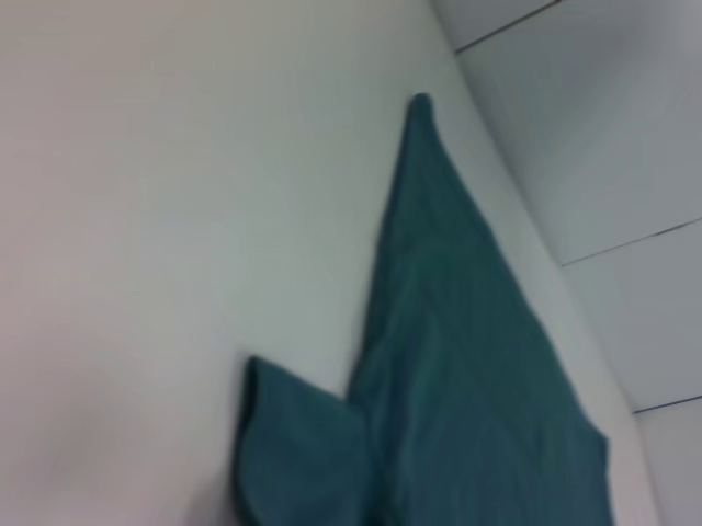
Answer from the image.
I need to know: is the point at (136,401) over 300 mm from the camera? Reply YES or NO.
NO.

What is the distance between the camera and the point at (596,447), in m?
I'd estimate 0.811 m.

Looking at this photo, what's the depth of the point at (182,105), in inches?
Looks like 11.7 in.

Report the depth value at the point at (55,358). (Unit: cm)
Approximately 19.5 cm.

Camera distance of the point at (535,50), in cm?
Roughly 87.8 cm from the viewpoint.

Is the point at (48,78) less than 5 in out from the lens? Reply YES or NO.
NO.

